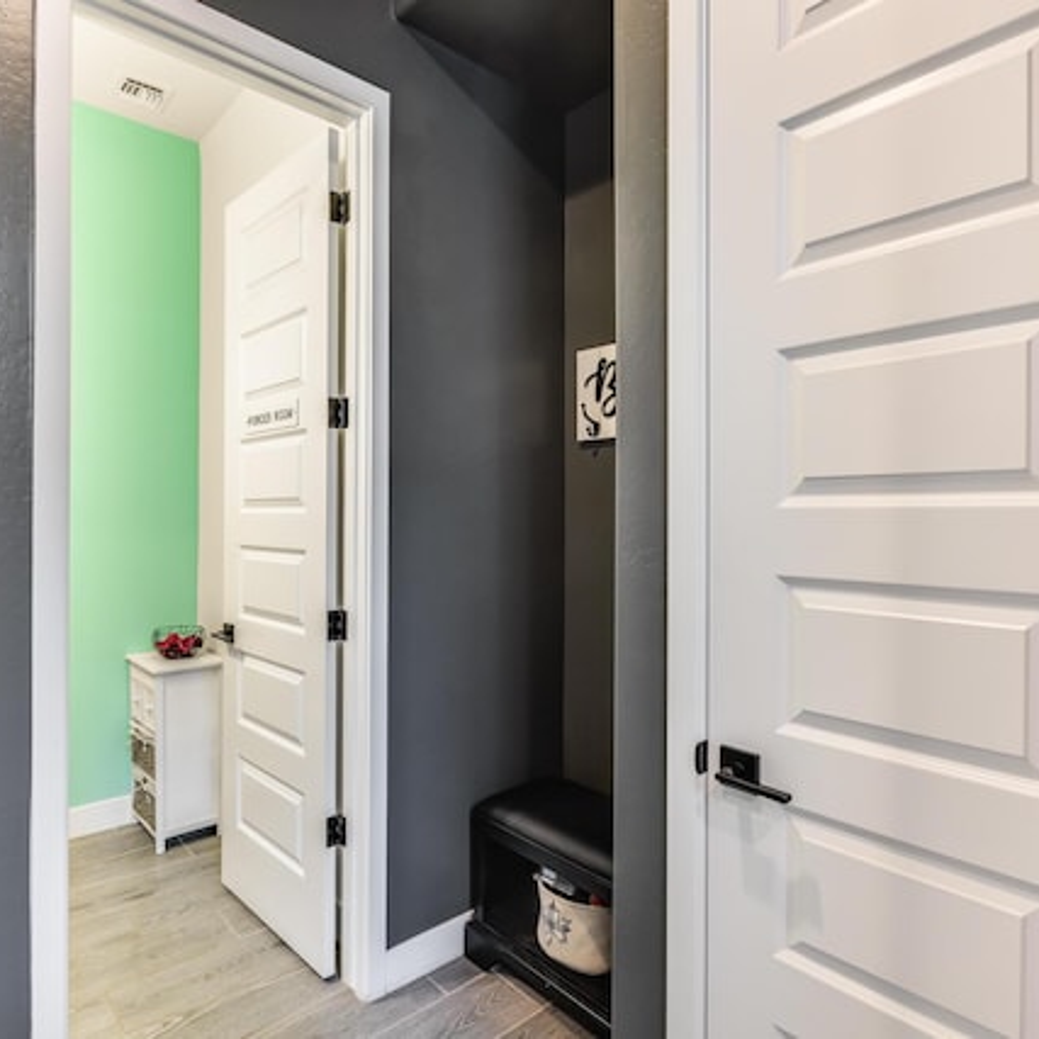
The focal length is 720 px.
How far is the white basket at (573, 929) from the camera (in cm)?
188.2
